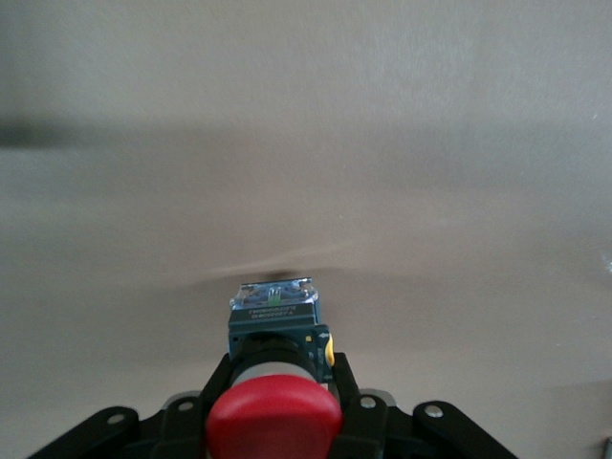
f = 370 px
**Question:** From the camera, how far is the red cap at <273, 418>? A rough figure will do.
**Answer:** The estimated depth of the red cap at <273, 418> from the camera is 4 inches.

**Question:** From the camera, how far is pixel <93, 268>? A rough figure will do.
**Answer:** The camera depth at pixel <93, 268> is 7 inches.

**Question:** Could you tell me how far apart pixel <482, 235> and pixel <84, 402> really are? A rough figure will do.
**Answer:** The estimated distance from pixel <84, 402> to pixel <482, 235> is 9 inches.

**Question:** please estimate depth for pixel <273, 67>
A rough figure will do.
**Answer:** The camera is separated from pixel <273, 67> by 6 inches.

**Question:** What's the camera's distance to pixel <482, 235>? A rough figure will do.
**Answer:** The camera depth at pixel <482, 235> is 8 inches.

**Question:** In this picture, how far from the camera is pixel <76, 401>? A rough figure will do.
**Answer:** The depth of pixel <76, 401> is 8 inches.

